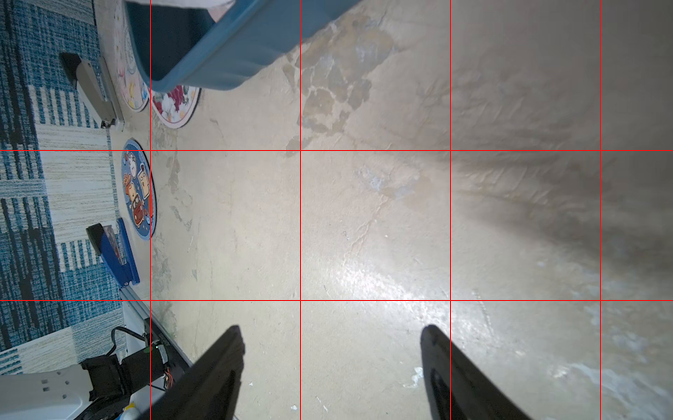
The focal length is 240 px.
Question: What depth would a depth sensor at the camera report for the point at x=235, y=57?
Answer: 16.5 centimetres

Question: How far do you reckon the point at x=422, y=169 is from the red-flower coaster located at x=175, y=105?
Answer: 34.4 centimetres

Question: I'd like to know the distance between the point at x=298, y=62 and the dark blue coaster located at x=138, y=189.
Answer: 44.5 centimetres

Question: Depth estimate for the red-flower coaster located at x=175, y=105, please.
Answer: 32.6 centimetres

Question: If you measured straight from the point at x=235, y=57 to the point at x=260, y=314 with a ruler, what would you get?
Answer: 24.3 centimetres

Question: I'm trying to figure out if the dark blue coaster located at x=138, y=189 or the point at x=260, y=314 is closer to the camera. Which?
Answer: The point at x=260, y=314

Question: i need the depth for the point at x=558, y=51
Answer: 10.8 centimetres

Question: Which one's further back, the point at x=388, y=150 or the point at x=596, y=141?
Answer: The point at x=388, y=150

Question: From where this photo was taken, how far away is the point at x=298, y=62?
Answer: 19.4 centimetres

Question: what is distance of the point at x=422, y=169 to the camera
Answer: 15.0 centimetres

